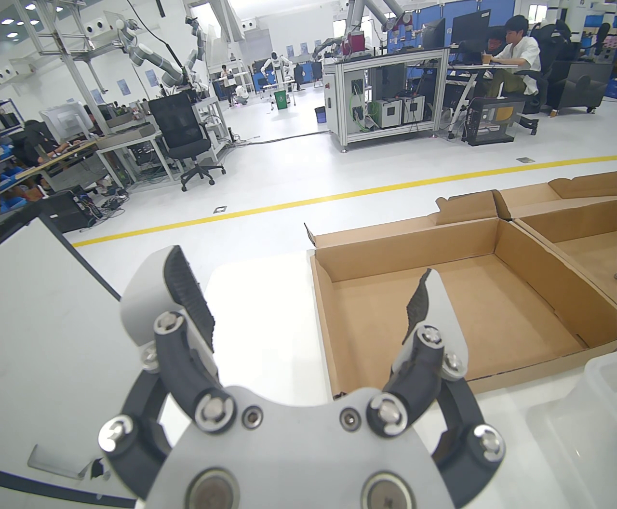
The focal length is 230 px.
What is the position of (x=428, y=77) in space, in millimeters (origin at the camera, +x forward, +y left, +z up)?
(2725, -1587, 2250)

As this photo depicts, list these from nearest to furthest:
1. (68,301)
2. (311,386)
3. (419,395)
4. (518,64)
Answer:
(419,395) → (311,386) → (68,301) → (518,64)

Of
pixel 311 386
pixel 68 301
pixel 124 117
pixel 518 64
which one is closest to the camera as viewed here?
pixel 311 386

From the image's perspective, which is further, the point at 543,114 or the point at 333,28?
the point at 333,28

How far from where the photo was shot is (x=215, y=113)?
12.971 feet

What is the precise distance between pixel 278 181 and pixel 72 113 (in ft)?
10.427

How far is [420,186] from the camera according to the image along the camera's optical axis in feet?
6.559

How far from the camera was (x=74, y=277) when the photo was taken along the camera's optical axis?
1.434ft

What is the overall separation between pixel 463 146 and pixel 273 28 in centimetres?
489.2

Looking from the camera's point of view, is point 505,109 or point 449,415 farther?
point 505,109

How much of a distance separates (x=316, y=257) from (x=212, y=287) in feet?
0.729

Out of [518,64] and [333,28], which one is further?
[333,28]

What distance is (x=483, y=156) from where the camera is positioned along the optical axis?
2240 millimetres

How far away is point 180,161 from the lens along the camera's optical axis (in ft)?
10.643

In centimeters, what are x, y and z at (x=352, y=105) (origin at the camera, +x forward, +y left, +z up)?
(270.4, -61.4, 182.8)

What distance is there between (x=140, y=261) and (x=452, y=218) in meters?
2.184

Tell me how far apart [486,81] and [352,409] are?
3.766 m

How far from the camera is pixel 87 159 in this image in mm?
3120

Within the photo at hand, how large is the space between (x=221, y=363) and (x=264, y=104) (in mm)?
6783

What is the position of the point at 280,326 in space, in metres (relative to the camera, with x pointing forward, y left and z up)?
(0.368, 0.032, -0.109)

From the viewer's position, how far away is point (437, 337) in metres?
0.082

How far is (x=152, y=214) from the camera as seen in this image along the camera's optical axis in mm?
2552

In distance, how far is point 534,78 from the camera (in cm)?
227.9
